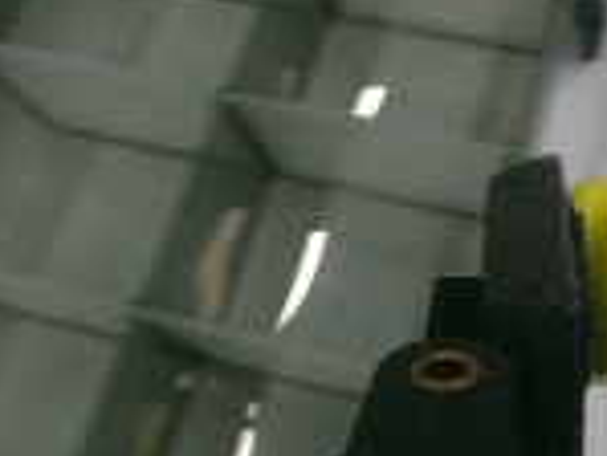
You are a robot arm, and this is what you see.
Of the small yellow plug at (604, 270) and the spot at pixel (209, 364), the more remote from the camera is the spot at pixel (209, 364).
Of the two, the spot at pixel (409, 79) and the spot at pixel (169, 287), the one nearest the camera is the spot at pixel (169, 287).
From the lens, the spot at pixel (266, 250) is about 227 mm away.
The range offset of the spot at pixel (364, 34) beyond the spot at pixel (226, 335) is 64 mm.
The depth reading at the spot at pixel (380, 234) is 221 mm.
